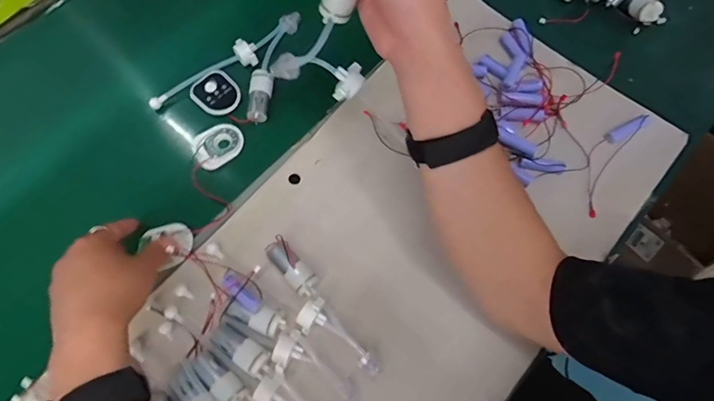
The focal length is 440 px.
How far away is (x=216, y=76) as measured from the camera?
0.548 m

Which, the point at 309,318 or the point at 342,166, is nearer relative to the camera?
the point at 309,318

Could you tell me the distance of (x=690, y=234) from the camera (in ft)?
3.250

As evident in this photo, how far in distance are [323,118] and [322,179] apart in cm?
7.6

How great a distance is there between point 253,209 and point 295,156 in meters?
0.079

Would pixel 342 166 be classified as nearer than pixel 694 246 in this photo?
Yes

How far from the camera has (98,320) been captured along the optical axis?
1.001 feet

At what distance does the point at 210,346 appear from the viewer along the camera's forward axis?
425 millimetres

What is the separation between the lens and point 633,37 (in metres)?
0.566

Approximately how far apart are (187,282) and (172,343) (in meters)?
0.060

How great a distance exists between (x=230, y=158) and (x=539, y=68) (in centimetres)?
38.6

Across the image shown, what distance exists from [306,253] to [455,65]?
241 mm

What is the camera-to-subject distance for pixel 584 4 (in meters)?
0.568

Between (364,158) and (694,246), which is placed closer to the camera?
(364,158)

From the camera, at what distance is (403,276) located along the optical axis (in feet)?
1.490

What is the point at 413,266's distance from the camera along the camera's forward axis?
1.507 feet

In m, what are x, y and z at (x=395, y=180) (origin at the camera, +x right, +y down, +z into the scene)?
(0.043, -0.022, 0.496)

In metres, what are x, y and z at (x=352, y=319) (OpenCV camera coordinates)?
(-0.005, 0.119, 0.438)

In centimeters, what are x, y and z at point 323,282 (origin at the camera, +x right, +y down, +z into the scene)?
(-3.4, 8.4, 44.9)

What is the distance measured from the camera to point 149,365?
1.384ft

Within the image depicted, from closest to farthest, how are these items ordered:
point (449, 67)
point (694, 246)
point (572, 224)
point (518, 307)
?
point (449, 67) → point (518, 307) → point (572, 224) → point (694, 246)

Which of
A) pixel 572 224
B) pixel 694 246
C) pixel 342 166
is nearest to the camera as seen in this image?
pixel 342 166

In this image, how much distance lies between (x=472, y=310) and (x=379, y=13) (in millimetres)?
294
